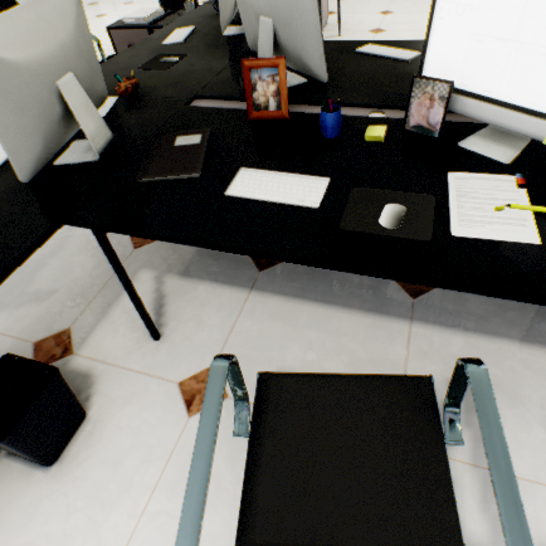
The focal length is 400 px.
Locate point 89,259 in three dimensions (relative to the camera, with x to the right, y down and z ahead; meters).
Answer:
(-1.00, -0.08, 2.27)

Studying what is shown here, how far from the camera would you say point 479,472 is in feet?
4.40

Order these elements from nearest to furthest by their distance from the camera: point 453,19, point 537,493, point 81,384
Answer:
1. point 453,19
2. point 537,493
3. point 81,384

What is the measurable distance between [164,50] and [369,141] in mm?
1624

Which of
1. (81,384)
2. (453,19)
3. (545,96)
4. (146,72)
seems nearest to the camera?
(545,96)

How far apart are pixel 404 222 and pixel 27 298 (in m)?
1.93

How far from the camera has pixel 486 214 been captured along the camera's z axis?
3.48ft

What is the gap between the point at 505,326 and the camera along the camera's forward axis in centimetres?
167

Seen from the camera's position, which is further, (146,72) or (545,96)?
(146,72)

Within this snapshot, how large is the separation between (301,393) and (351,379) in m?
0.14

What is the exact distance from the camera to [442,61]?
1253 mm

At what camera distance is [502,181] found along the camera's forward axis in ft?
3.75

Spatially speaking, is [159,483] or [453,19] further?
[159,483]

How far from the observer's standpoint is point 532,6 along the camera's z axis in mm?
986

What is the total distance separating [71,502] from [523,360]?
1.70 meters

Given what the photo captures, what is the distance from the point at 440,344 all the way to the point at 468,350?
106 millimetres

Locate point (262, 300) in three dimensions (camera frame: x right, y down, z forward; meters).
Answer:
(-0.04, 0.12, 1.93)

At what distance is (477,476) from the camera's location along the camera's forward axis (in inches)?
52.6

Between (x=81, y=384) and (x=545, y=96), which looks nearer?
(x=545, y=96)

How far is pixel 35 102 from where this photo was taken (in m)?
1.24

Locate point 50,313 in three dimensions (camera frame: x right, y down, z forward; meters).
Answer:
(-1.07, 0.19, 2.04)

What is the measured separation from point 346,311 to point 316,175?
755 mm

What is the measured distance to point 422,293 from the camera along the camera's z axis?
1.83 meters
